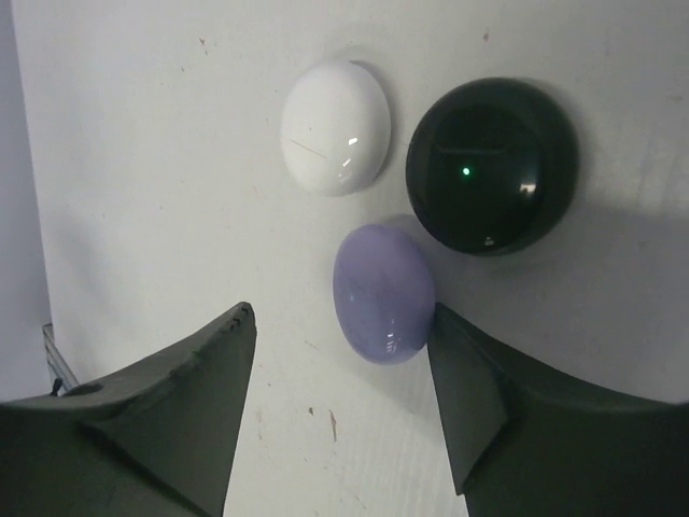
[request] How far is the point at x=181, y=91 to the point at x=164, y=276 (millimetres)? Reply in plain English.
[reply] A straight line from the point at x=181, y=91 to the point at x=164, y=276 would be 136 mm long.
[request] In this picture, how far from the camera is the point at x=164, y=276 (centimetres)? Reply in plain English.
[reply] Measured from the camera, the point at x=164, y=276 is 31.8 cm away.
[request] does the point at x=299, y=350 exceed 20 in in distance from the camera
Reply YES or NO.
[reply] NO
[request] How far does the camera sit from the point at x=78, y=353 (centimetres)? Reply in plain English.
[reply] From the lens, the point at x=78, y=353 is about 56.2 cm away.
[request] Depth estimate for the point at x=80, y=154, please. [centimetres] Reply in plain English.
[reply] Measured from the camera, the point at x=80, y=154 is 42.0 cm away.
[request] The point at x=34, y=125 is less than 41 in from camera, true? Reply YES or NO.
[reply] YES
